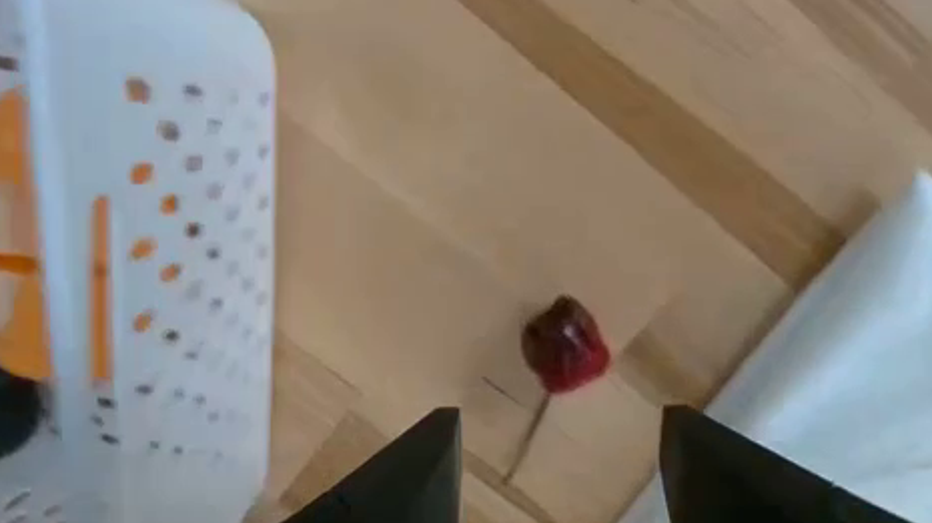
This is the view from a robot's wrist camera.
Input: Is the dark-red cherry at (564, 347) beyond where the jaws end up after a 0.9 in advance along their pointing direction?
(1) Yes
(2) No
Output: 1
